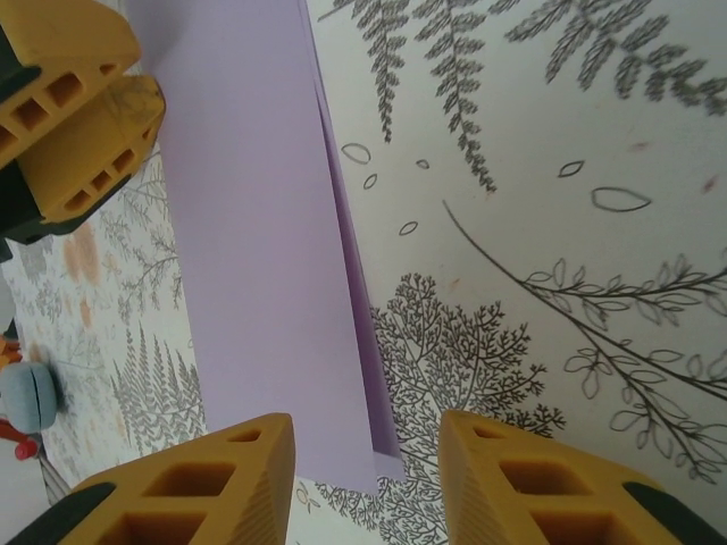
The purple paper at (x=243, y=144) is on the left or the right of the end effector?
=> Left
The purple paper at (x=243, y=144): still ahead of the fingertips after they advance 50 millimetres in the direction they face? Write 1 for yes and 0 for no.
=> 1
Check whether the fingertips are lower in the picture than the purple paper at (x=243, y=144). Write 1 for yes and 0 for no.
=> 1
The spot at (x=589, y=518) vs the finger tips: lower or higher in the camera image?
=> Lower
